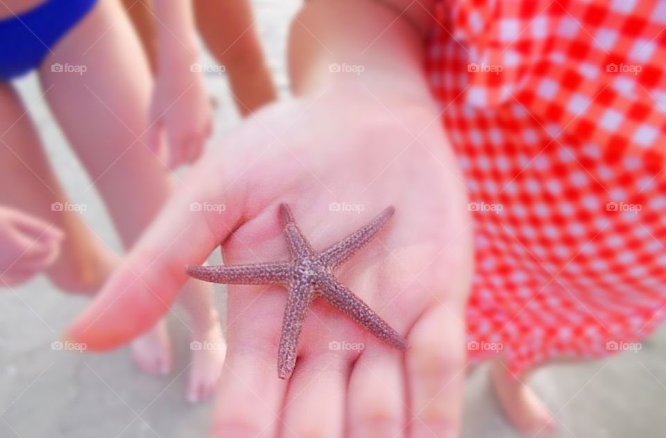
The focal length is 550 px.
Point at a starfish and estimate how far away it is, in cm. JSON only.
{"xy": [309, 284], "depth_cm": 19.1}
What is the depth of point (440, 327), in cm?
18.5
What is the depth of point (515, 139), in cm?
23.2
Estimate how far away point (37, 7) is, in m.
0.238
